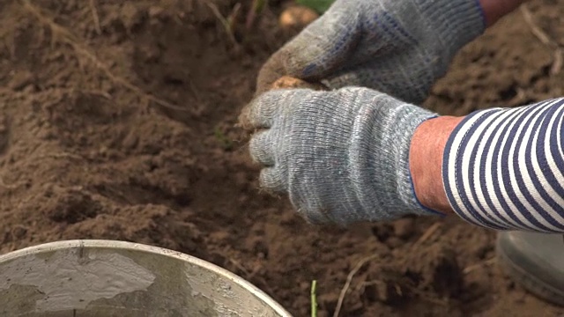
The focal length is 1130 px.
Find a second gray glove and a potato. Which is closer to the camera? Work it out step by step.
Second gray glove: pixel (337, 151), depth ≈ 80.9 cm
Potato: pixel (297, 17), depth ≈ 112.9 cm
Depths: 80.9 < 112.9
Answer: second gray glove
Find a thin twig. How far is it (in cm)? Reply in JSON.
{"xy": [544, 40], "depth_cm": 114.7}
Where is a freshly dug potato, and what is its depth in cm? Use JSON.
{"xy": [295, 84], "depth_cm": 86.9}
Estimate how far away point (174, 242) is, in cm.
86.5
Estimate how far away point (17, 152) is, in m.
0.933
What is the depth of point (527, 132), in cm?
74.1
